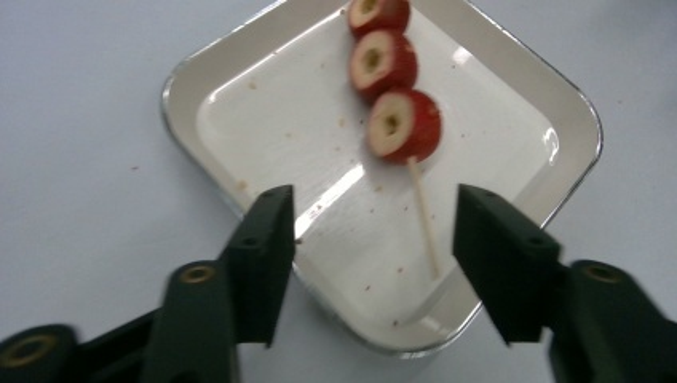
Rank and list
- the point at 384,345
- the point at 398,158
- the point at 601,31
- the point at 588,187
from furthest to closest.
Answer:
the point at 601,31, the point at 588,187, the point at 398,158, the point at 384,345

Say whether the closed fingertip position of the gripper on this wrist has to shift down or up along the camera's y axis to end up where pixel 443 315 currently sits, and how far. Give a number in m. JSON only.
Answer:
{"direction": "down", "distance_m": 0.039}

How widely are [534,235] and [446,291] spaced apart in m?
0.071

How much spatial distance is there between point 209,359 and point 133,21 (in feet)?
0.599

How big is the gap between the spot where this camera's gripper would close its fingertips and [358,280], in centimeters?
3.6

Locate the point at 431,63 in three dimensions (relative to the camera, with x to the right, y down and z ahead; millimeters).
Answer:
(47, -66, 176)

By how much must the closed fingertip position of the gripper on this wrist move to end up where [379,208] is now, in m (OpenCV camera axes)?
(0.007, 0.000, 0.033)

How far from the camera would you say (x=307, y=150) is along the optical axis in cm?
15.2

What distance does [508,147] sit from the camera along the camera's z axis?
0.539 ft

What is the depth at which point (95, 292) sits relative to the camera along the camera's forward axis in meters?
0.128

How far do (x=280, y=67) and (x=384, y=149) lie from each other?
67 mm

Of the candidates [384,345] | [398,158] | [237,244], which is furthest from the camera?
[398,158]

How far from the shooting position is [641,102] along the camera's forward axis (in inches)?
7.29

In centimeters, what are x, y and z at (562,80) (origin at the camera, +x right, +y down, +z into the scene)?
(10.4, -5.2, 16.0)

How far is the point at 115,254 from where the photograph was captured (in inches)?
5.23

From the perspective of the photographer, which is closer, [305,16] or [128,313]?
[128,313]

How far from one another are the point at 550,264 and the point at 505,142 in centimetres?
11.1

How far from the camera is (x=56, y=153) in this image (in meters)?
0.144

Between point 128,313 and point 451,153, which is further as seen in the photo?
point 451,153

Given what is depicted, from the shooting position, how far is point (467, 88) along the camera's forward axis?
173mm

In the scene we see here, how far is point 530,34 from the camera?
0.194 meters

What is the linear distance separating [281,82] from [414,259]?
10.0cm

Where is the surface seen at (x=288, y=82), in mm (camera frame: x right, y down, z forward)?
(-24, -52, 163)

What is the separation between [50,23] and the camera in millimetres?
165

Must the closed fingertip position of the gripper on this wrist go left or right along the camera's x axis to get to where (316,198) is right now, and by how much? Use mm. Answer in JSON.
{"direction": "left", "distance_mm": 19}

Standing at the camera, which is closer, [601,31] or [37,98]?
[37,98]
